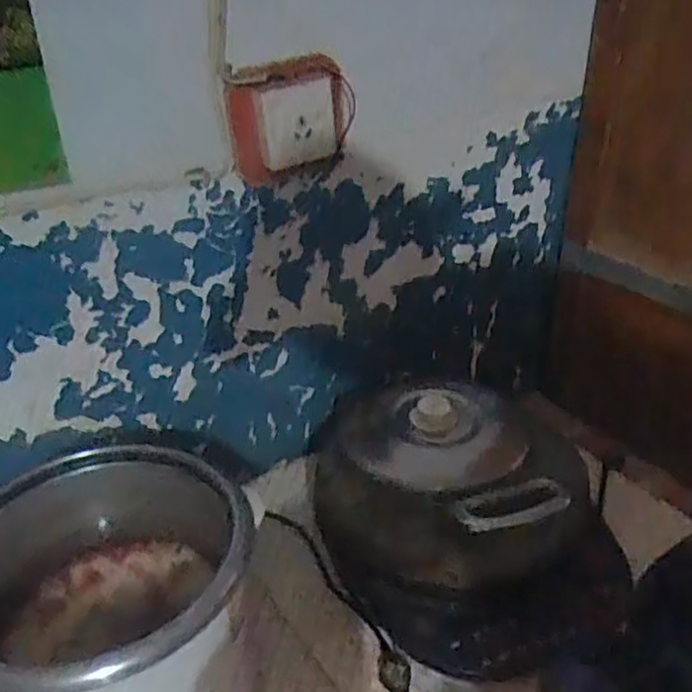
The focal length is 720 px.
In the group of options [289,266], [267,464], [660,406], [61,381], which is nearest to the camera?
[61,381]

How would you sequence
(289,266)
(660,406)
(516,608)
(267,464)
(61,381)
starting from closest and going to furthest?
(516,608) → (61,381) → (289,266) → (267,464) → (660,406)

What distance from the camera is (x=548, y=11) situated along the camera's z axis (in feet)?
2.80

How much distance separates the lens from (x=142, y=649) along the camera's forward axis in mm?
545

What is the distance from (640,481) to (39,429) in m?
0.77

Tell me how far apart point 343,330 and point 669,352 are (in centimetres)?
49.8

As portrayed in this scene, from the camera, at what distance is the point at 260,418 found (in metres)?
1.01

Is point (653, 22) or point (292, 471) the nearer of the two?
point (653, 22)

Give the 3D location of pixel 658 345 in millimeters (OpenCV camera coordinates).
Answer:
(477, -1, 1093)

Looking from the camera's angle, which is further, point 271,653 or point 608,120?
point 608,120

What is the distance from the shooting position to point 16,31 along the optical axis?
25.50 inches

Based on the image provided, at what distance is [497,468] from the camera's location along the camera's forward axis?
0.83 meters

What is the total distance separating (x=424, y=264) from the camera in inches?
41.62

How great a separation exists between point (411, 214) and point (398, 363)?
0.23 meters

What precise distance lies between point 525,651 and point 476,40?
73.8cm

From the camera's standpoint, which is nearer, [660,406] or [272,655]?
[272,655]

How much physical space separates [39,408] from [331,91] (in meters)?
0.49

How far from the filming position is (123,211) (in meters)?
0.77

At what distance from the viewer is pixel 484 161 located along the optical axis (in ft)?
3.30

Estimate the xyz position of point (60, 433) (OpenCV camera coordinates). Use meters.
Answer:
(-0.338, 0.104, 0.850)

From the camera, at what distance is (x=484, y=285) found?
1.12 meters

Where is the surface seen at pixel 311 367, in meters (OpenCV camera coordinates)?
(-0.049, 0.030, 1.022)

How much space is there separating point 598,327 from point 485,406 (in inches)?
14.86
